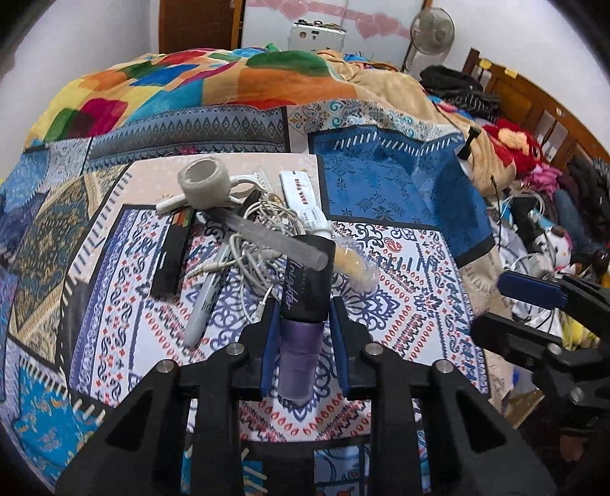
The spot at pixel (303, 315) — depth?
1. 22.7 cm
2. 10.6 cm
2

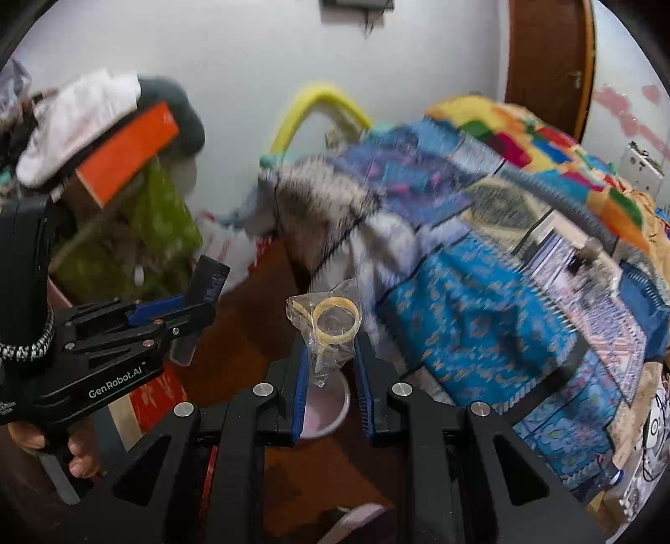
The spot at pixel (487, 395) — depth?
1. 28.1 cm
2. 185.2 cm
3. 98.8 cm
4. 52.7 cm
1

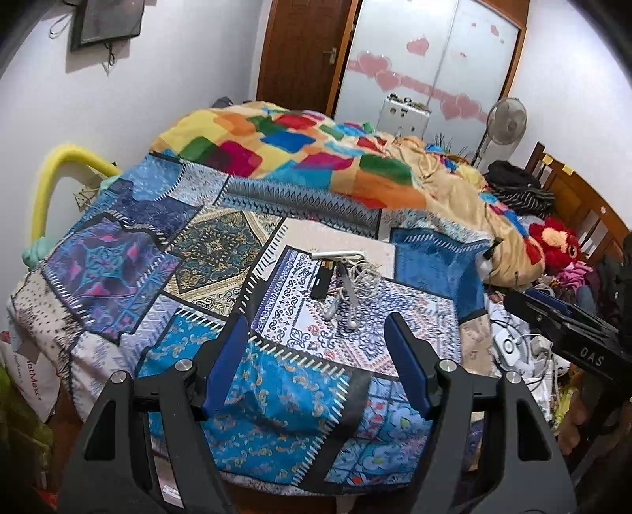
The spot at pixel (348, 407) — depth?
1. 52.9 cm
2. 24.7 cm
2

